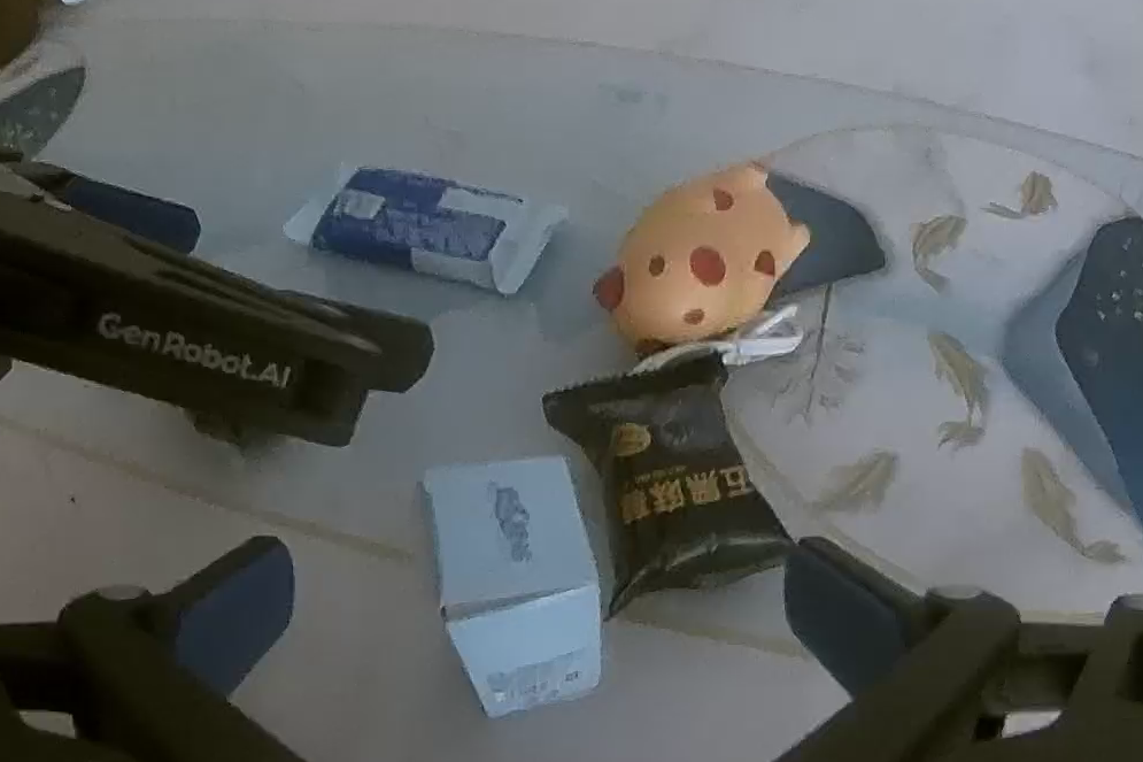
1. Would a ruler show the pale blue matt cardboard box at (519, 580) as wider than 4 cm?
No
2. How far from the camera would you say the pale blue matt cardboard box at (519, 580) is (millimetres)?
159 mm
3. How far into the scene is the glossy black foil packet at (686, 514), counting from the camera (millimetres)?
216 mm
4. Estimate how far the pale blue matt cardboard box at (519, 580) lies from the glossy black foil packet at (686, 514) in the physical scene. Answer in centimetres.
7.1 cm
